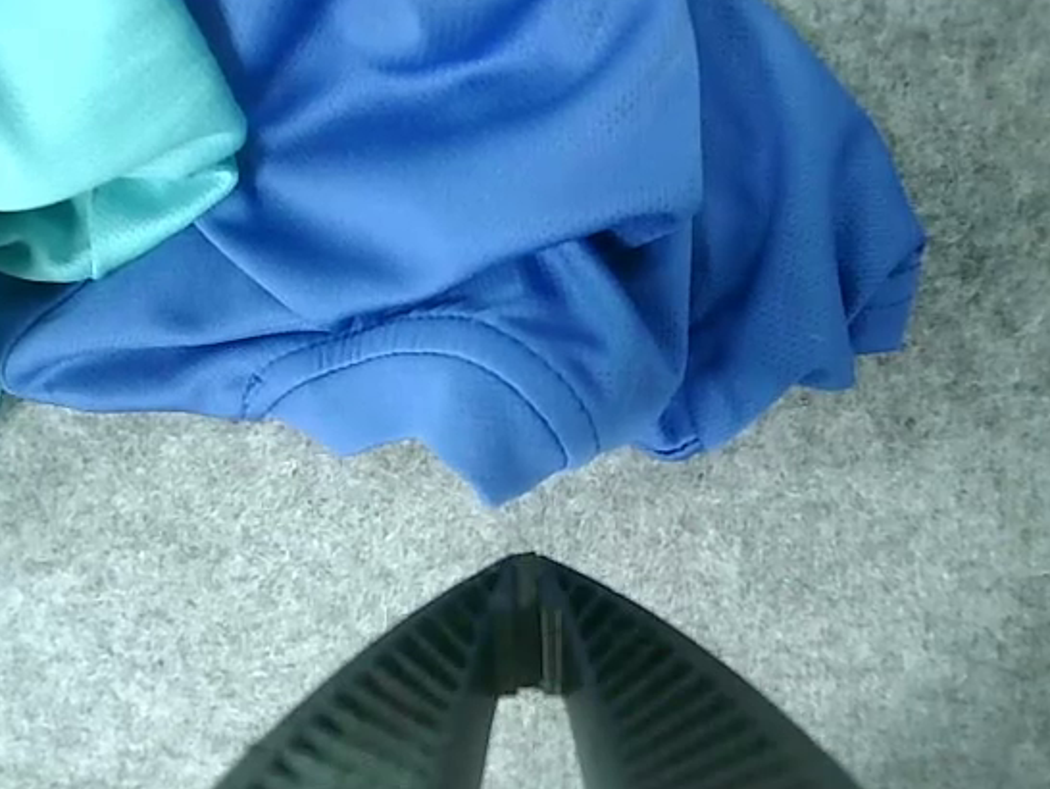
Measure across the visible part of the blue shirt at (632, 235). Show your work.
Actual size ≈ 15.3 cm
Edges: (179, 235), (924, 235)
Apparent size = 924 - 179 = 745 px
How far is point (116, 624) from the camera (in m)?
0.223
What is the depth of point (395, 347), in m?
0.166
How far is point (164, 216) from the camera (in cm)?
18.3
